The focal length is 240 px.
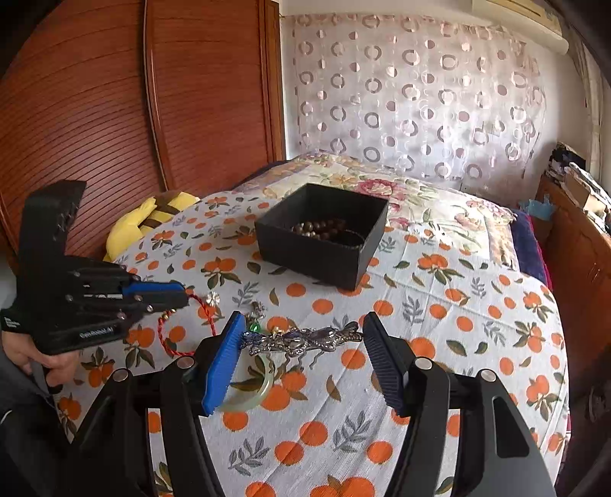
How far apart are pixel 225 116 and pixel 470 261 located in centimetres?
115.1

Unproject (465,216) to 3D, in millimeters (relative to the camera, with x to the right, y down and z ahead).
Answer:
(751, -191, 897)

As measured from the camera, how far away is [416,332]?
0.20 meters

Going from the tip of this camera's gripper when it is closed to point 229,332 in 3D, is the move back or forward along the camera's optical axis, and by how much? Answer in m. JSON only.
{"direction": "back", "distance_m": 0.033}

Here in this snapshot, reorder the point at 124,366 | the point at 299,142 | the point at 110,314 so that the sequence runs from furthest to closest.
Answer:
the point at 299,142 > the point at 124,366 > the point at 110,314

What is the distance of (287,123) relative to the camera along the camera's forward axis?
2.12 metres

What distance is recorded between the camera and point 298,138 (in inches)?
85.58

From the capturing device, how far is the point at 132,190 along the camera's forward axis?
0.71 m

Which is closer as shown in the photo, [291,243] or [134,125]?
[291,243]

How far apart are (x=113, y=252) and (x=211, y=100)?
0.82 metres

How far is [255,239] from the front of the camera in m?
0.34

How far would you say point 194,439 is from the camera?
43 millimetres

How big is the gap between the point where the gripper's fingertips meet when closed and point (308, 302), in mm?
115

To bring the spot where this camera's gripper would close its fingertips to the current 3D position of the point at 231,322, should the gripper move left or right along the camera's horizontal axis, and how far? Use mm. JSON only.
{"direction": "left", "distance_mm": 35}

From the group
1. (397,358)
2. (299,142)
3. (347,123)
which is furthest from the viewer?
(299,142)

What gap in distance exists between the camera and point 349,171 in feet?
4.20

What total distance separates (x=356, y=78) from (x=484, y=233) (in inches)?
65.20

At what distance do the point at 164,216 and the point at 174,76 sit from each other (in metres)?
0.62

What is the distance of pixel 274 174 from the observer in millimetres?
1128

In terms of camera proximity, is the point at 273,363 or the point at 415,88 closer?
the point at 273,363

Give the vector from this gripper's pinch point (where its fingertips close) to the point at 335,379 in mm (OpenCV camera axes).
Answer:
(25, 64, 48)

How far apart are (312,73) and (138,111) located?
5.682 ft

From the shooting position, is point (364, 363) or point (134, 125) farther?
point (134, 125)

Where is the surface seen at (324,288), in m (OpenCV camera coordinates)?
(0.023, 0.033, 0.257)

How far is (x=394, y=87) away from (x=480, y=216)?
1.33m

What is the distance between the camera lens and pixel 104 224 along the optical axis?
0.64m

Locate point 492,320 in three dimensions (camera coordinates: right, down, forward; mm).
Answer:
(215, 72, 197)
